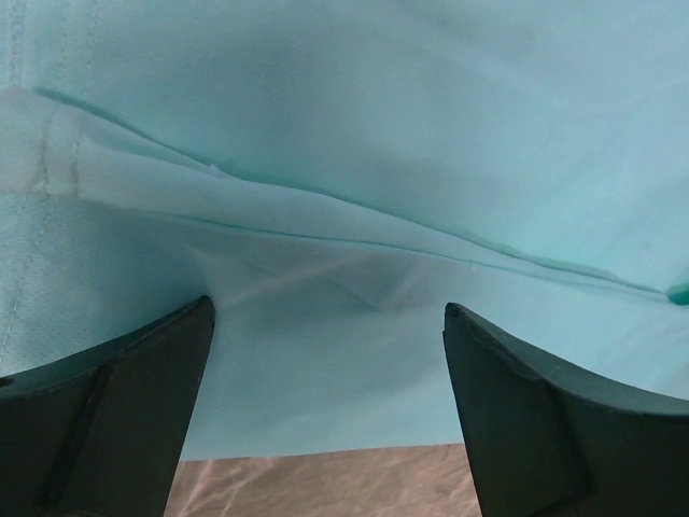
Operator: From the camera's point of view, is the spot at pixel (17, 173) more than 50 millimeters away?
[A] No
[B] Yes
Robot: B
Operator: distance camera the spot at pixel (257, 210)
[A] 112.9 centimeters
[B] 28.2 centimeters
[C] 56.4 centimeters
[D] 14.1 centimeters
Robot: D
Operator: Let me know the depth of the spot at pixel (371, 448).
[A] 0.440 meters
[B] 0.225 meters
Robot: B
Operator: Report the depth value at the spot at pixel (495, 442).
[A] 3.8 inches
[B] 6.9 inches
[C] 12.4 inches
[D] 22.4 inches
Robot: A
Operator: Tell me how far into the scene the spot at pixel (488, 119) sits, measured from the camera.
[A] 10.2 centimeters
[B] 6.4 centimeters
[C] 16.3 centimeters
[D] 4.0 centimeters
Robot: C
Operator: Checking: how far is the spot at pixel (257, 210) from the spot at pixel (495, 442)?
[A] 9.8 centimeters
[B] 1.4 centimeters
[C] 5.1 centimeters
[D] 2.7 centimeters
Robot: A
